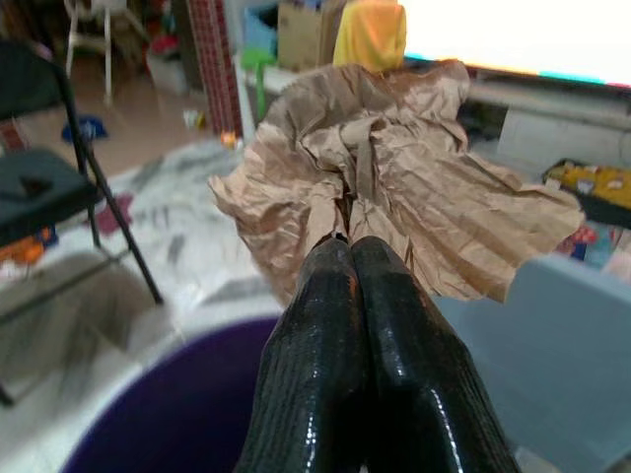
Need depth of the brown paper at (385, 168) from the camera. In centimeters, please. Depth: 13.9 cm.
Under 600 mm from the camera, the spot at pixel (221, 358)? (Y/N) Y
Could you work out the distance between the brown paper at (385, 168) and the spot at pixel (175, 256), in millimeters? Looks like 1280 mm.
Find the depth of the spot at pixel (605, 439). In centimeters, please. Estimated at 34.0 cm.
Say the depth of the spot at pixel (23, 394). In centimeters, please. Roughly 95.3 cm from the viewpoint.
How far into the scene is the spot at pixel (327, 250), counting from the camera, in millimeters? I'd estimate 83 mm.
